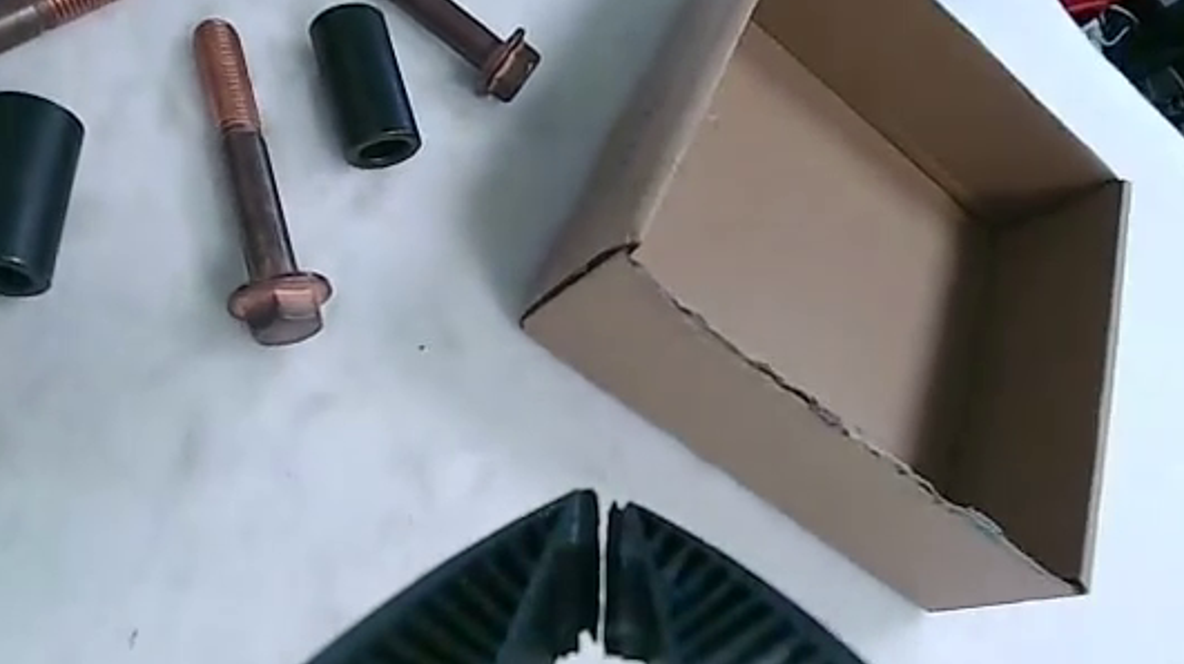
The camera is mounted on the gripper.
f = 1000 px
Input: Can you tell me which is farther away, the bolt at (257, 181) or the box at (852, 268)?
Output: the box
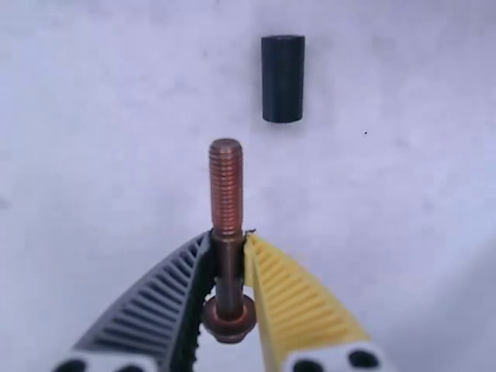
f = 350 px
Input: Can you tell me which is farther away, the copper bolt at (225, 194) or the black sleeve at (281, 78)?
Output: the black sleeve
